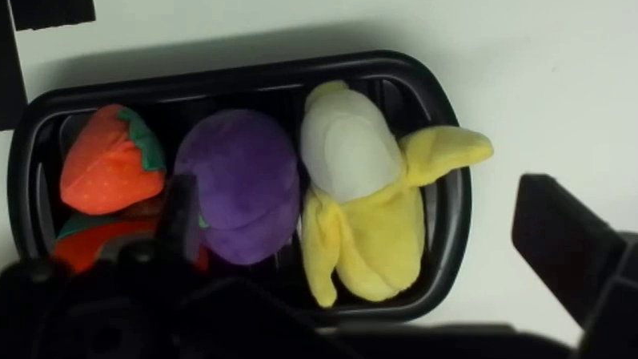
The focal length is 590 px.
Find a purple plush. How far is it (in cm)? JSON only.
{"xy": [242, 173], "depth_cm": 28.2}
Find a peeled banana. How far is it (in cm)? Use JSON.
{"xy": [375, 229], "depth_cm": 28.8}
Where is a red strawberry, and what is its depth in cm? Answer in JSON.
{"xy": [112, 161], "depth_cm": 29.7}
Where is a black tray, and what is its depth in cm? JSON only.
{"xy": [222, 78], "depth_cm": 31.5}
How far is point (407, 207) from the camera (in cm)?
29.3
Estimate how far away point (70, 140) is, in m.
0.345
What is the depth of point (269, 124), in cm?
30.3
